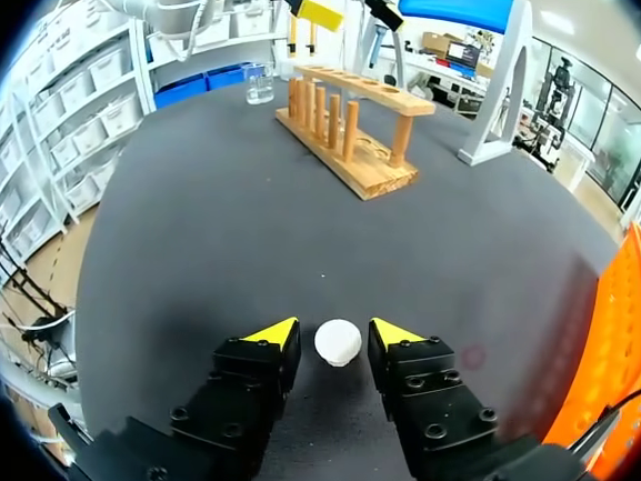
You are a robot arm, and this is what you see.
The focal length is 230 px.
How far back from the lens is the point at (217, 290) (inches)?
6
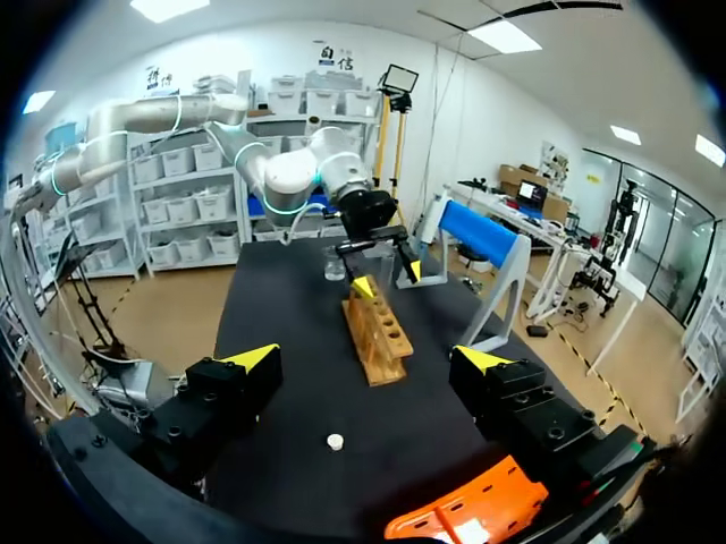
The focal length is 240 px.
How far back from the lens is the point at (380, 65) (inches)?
76
